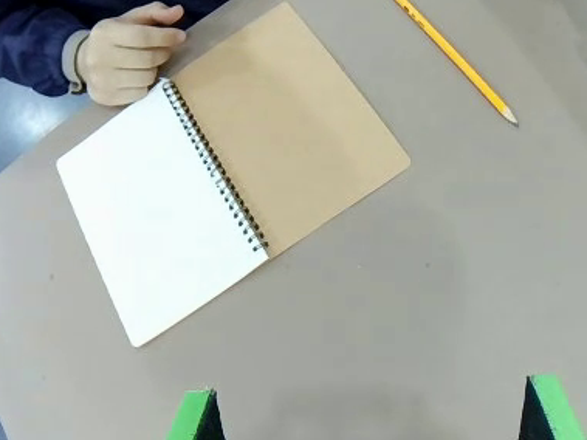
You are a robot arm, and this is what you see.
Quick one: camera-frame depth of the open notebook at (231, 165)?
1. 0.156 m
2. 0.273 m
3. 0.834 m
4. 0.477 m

4

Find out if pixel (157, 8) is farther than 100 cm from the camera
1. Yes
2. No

2

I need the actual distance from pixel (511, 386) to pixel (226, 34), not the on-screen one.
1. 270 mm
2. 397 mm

2

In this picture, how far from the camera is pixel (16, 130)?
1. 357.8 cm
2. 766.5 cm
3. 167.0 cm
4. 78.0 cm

3

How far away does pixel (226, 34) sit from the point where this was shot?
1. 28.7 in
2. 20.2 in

2

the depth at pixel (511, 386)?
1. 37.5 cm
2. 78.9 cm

1

